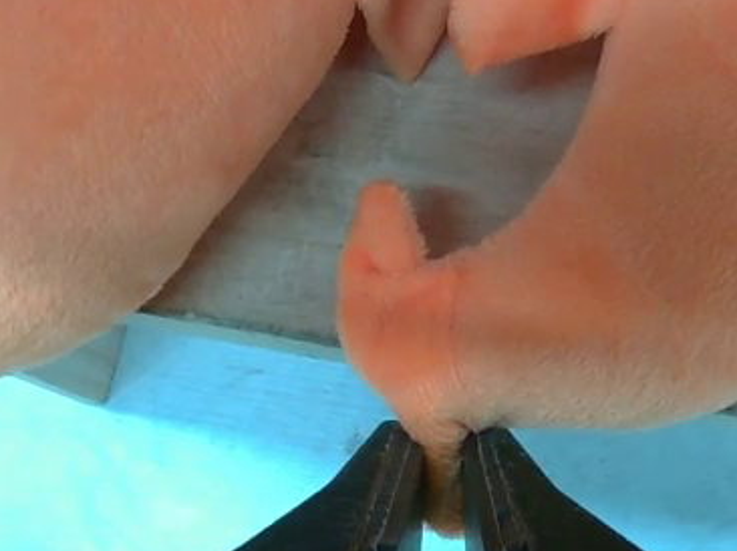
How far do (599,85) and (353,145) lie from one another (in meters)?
0.052

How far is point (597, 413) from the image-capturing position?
0.118 meters

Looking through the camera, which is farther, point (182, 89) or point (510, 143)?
point (510, 143)

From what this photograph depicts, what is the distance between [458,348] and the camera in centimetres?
12.0

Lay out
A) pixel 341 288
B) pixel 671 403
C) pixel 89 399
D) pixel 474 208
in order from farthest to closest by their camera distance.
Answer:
pixel 89 399, pixel 474 208, pixel 341 288, pixel 671 403

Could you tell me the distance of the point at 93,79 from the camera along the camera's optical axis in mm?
113

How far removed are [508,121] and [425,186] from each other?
22mm

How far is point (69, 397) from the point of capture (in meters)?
0.370

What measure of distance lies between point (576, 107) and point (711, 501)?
0.808ft

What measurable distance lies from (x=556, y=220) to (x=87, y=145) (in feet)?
0.227

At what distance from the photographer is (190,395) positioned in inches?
14.47

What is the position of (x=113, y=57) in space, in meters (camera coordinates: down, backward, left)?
(-0.030, -0.113, 0.034)

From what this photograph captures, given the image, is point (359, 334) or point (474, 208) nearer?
point (359, 334)

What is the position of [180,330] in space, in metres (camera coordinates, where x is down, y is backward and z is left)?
(0.011, -0.160, 0.037)

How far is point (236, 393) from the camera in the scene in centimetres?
36.6

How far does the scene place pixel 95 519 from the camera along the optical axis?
352 mm

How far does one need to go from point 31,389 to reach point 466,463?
30.2 cm

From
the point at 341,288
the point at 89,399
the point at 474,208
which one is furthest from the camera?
the point at 89,399

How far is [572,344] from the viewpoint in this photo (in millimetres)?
116

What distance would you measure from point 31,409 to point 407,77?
28.0 centimetres

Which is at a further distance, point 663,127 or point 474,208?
point 474,208

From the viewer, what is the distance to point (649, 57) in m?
0.121

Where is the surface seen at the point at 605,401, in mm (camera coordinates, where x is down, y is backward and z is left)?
(19, -117, -36)
